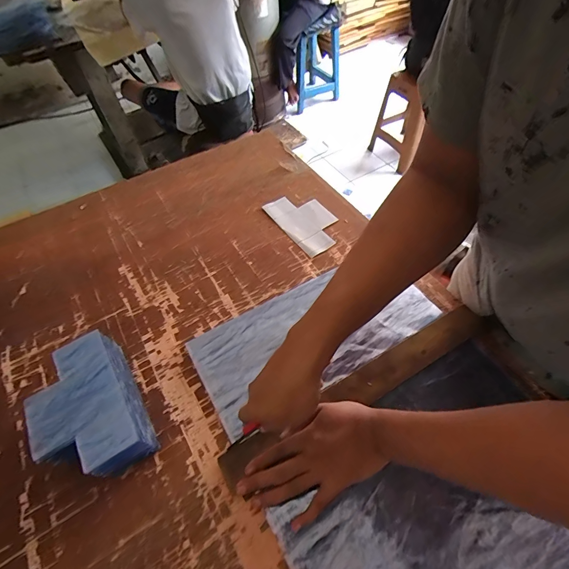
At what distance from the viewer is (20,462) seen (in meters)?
0.428

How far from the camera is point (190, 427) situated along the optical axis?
45.1 centimetres

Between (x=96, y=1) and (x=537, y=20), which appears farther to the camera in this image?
(x=96, y=1)

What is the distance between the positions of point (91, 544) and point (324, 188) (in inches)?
27.06

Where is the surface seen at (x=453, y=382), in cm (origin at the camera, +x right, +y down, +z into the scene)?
(24.0, 13.9, 47.0)

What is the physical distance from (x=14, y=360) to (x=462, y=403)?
26.22 inches

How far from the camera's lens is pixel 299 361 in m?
0.333

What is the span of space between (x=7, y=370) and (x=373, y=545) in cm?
56.2

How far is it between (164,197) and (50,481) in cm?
53.8

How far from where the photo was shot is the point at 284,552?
0.366 meters

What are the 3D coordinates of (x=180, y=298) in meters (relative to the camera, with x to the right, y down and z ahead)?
(-0.180, 0.025, 0.574)

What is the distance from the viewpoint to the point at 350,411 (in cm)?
40.9

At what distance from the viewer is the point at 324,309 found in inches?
13.45

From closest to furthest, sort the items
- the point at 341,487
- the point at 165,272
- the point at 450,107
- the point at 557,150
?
the point at 557,150 < the point at 450,107 < the point at 341,487 < the point at 165,272

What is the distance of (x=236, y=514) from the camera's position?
1.286ft

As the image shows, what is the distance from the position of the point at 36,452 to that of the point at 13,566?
126 millimetres

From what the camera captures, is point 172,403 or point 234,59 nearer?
point 172,403

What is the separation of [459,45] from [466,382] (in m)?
0.408

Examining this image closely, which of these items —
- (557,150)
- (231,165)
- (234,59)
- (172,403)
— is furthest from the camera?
(234,59)

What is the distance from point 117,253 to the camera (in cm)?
63.8

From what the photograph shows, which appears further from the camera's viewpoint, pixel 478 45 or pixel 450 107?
pixel 450 107

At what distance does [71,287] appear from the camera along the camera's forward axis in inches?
23.55

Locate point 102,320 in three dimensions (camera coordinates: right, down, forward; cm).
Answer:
(-30.2, 6.1, 55.2)
